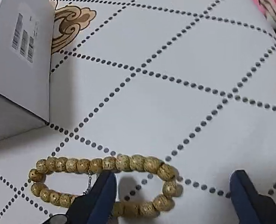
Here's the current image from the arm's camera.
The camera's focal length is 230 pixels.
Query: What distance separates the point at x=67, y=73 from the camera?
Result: 171 millimetres
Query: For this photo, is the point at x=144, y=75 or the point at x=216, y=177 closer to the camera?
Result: The point at x=216, y=177
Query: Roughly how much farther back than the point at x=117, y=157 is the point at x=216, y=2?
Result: 22 millimetres
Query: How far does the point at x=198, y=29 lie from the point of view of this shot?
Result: 154 millimetres
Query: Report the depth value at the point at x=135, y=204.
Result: 125 millimetres
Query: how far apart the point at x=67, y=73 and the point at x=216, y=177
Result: 129 millimetres
